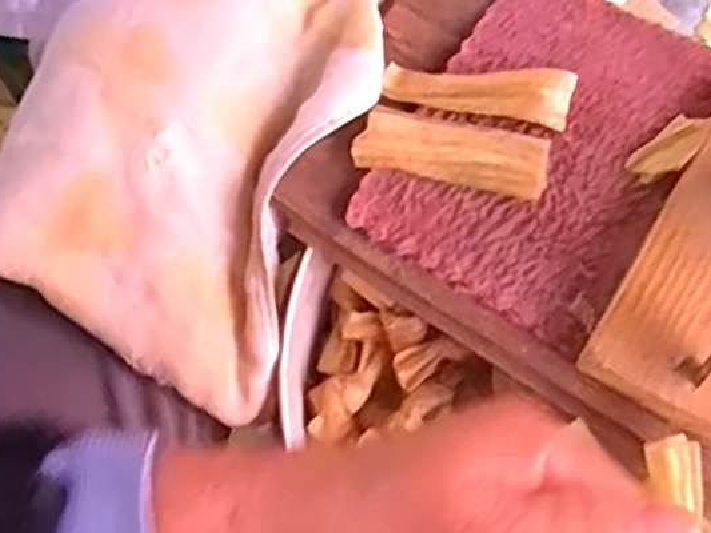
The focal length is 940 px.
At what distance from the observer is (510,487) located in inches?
9.35

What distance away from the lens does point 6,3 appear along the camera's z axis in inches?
25.61

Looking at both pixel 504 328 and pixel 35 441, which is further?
pixel 504 328

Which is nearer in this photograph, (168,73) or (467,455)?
(467,455)

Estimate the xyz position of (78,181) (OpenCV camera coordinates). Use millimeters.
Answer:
(-105, -32, 358)

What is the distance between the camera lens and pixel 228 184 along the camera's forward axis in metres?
0.38

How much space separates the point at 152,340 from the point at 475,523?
183mm

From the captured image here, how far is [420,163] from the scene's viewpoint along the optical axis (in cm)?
39.1

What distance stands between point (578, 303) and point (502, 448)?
0.463 feet

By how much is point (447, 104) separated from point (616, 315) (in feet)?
0.38

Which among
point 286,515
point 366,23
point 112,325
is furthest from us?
point 366,23

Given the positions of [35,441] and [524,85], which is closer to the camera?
[35,441]

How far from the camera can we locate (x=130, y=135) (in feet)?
1.20

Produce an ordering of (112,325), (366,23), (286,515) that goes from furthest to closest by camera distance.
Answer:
(366,23) → (112,325) → (286,515)

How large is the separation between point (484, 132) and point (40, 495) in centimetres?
23.4

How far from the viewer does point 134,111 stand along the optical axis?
0.37 metres

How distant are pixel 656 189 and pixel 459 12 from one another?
0.394ft

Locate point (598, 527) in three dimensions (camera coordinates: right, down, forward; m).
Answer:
(0.060, 0.064, 0.230)

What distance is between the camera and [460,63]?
15.86 inches

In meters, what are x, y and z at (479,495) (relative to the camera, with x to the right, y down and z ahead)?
(0.030, 0.056, 0.229)

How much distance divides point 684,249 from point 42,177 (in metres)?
0.25

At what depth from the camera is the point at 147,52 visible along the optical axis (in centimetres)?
37.2

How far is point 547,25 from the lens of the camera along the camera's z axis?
40.8 cm
